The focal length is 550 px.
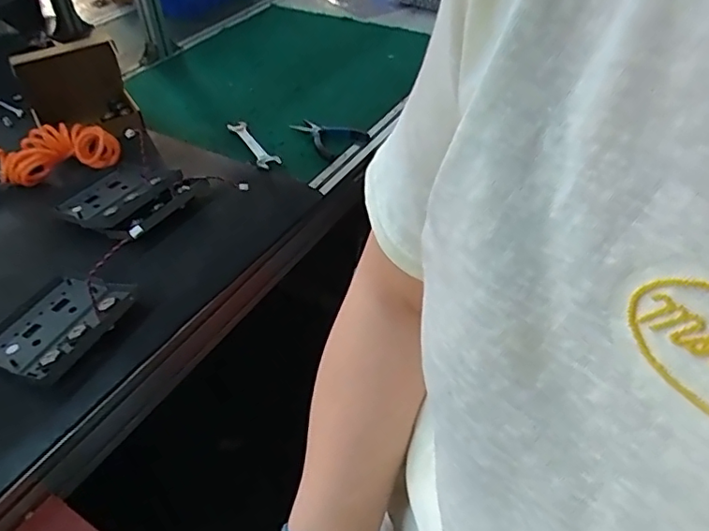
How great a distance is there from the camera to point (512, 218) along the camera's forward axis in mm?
197

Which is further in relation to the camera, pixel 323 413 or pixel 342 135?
pixel 342 135

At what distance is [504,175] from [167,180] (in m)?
0.74

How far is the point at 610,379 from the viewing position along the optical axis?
18.2cm

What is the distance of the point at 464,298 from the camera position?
0.672 ft

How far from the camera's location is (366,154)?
0.99 meters

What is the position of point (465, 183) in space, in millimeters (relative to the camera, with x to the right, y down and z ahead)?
(41, -31, 206)

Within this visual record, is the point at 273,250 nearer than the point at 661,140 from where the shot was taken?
No

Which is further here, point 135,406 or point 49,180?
point 49,180

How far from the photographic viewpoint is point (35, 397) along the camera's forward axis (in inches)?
22.94

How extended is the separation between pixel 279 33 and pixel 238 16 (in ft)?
0.69

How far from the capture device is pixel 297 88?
1197 mm

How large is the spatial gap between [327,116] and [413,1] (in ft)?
2.07

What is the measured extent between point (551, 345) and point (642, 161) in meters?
0.07

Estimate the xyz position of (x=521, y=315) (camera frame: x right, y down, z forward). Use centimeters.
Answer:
(5.8, 1.8, 19.5)

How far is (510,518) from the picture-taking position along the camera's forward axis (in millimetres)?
210

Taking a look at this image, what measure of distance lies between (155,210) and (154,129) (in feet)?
1.06

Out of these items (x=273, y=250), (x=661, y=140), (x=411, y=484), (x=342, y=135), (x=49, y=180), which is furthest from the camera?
(x=342, y=135)

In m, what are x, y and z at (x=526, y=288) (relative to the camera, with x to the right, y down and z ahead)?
(0.060, 0.008, 0.195)

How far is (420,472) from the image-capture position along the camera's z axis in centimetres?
33.0

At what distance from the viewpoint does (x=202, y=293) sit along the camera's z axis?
2.312 feet

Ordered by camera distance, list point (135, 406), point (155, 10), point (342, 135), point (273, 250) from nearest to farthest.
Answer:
point (135, 406) → point (273, 250) → point (342, 135) → point (155, 10)

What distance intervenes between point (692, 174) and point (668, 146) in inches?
0.43
